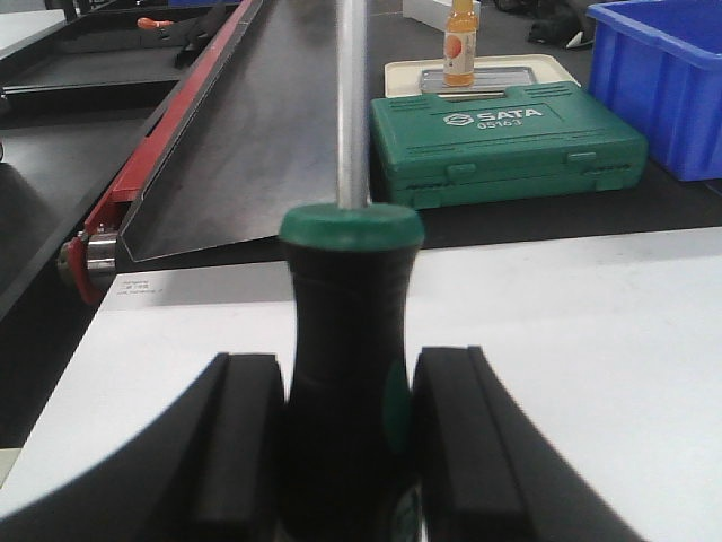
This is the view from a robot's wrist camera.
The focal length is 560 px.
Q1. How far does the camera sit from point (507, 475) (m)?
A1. 0.076 meters.

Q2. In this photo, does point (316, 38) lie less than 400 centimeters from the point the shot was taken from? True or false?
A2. True.

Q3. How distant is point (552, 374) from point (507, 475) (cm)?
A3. 51.1 centimeters.

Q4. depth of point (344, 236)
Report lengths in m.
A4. 0.094 meters.

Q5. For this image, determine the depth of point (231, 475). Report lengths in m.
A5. 0.081 meters.

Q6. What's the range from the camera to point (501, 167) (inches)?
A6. 28.8 inches.

